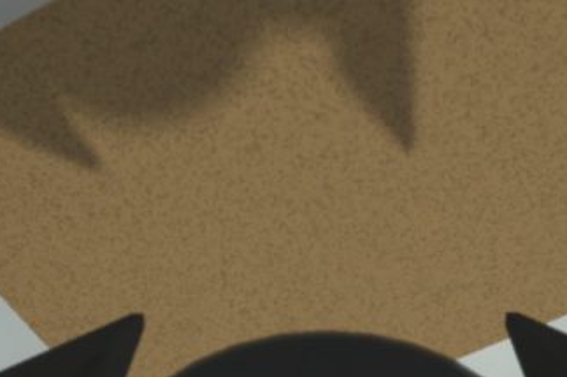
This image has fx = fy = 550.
Prompt: The box at (302, 137): nearer than 4.5 cm to the end effector's fingertips? True or false?
Response: False

Prompt: The spot at (360, 92): nearer than 5 cm to the end effector's fingertips? True or false?
Response: False

Prompt: The spot at (69, 135): nearer than 7 cm to the end effector's fingertips? True or false?
Response: False

Prompt: The spot at (153, 339): nearer than 3.3 cm to the end effector's fingertips? True or false?
Response: False

